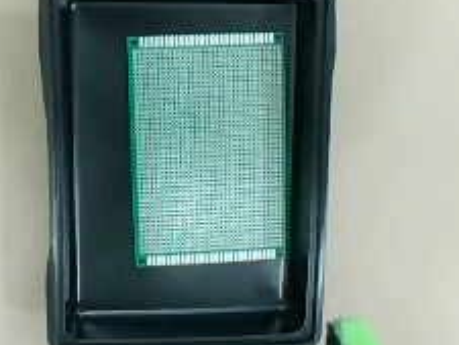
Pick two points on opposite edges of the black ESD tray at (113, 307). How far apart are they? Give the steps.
Physical size ≈ 13.2 cm
Edge pixels: (49, 163), (327, 163)
Size in the image = 327 − 49 = 278 px
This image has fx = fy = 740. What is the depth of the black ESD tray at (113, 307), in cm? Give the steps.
Depth = focal length × physical size / size in the image = 740 × 13.2 / 278 = 35.1 cm
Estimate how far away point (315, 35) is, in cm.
33.9
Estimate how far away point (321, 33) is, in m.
0.337
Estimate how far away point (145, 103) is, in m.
0.367
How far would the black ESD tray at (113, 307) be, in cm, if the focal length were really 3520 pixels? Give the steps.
Depth = focal length × physical size / size in the image = 3520 × 13.2 / 278 = 167.1 cm
